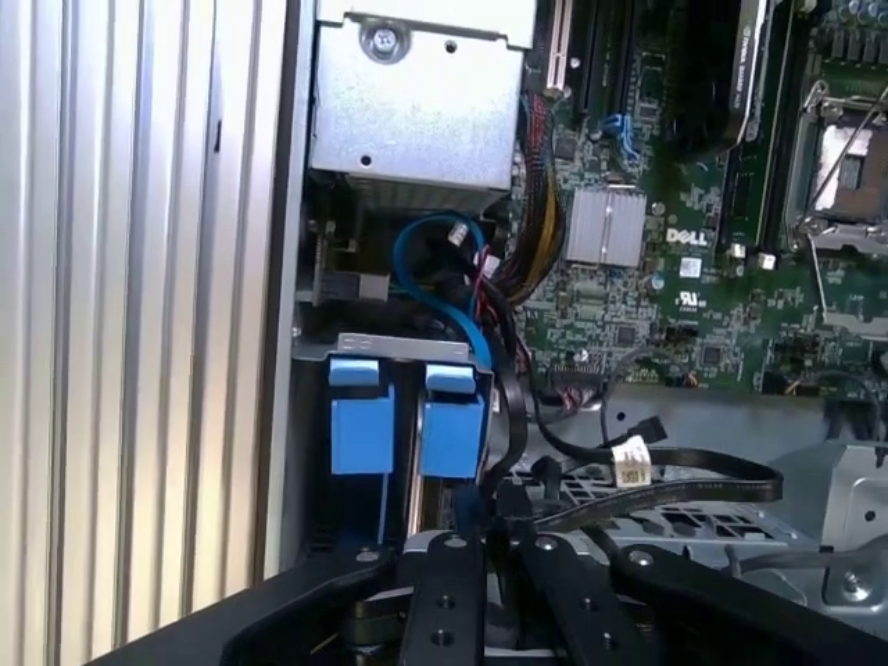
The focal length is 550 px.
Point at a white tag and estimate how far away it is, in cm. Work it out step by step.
Position in the image: (630, 459)
Endpoints: (613, 463), (649, 460)
Size in the image = sqrt((649 - 613)^2 + (463 - 460)^2) = 36 px
Real size ≈ 1.4 cm
Distance = focal length * real size / size in the image = 550 * 1.4 / 36 = 21.4 cm
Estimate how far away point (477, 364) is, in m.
0.192
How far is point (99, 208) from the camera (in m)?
0.312
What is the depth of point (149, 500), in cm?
33.5
